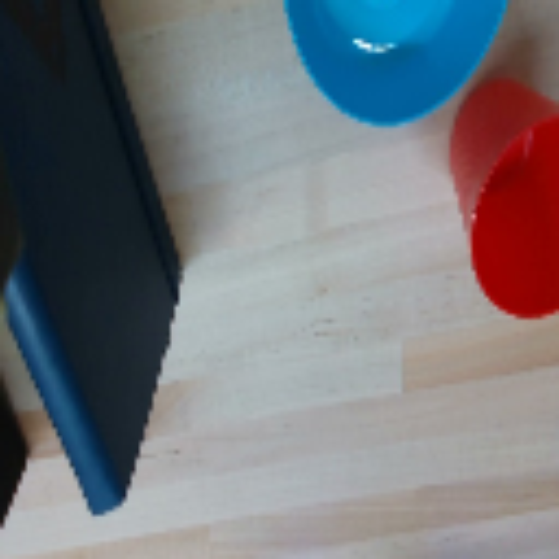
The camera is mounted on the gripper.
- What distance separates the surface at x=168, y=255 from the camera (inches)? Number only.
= 13.6
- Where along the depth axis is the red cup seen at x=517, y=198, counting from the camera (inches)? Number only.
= 13.3
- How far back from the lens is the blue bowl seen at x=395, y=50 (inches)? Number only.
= 12.4
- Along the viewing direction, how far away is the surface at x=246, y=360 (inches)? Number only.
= 15.5
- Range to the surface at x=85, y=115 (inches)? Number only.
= 10.7
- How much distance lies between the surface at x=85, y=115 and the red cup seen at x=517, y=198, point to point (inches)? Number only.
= 10.1
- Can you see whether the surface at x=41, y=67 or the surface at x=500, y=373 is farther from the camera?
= surface at x=500, y=373
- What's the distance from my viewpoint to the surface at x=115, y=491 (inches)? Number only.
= 8.6
